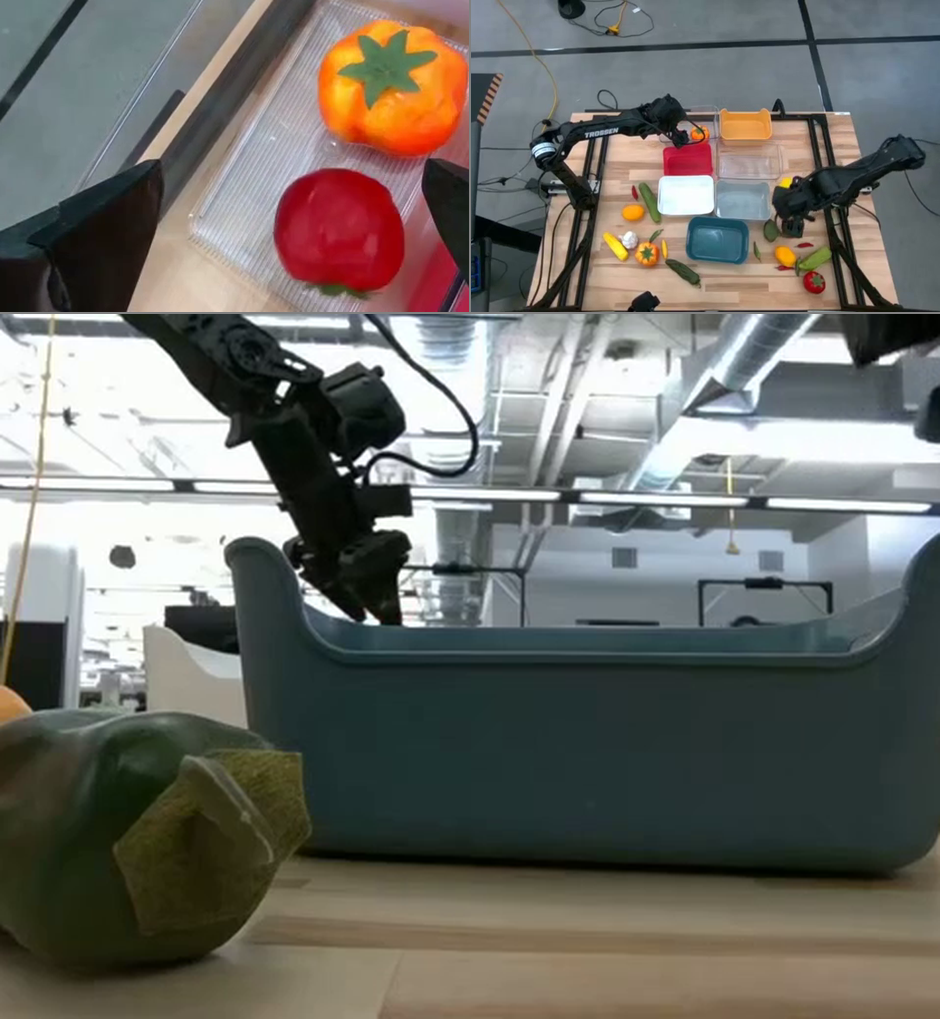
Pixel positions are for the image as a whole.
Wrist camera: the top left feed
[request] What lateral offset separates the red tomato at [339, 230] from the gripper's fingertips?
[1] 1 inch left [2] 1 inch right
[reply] [2] 1 inch right
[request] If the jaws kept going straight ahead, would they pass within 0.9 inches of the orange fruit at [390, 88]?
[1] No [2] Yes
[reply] [1] No
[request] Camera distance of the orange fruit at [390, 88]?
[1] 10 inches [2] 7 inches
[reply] [2] 7 inches
